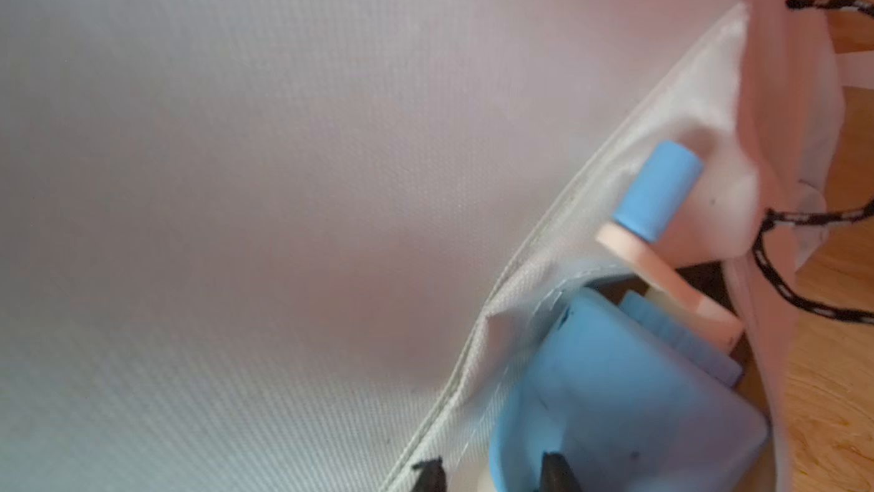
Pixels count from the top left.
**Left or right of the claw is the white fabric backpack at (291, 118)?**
Left

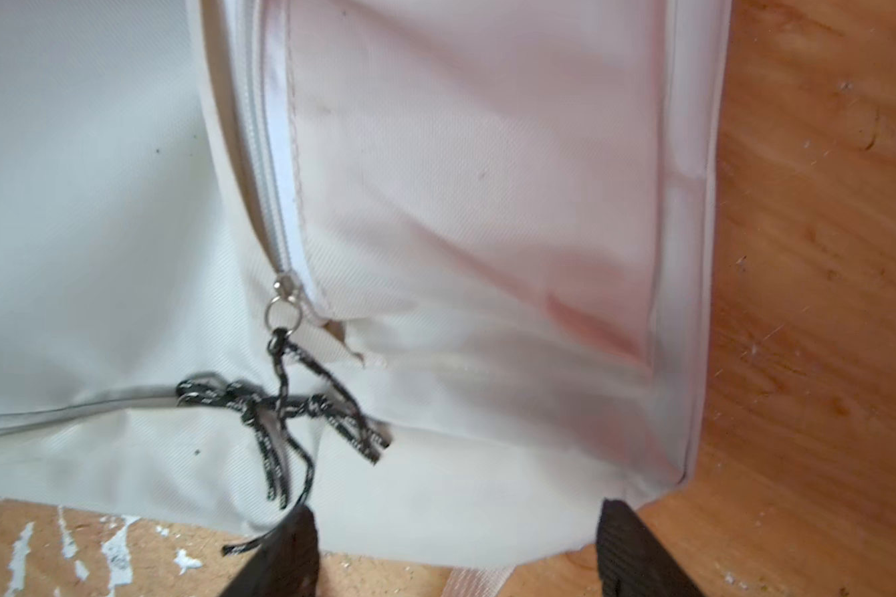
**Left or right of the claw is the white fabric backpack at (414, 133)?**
Left

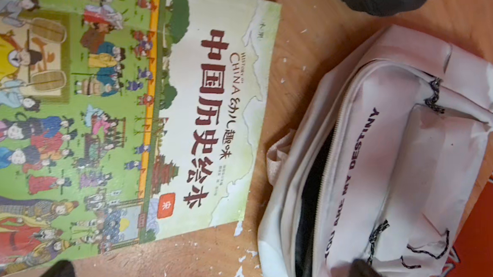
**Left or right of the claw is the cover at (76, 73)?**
Left

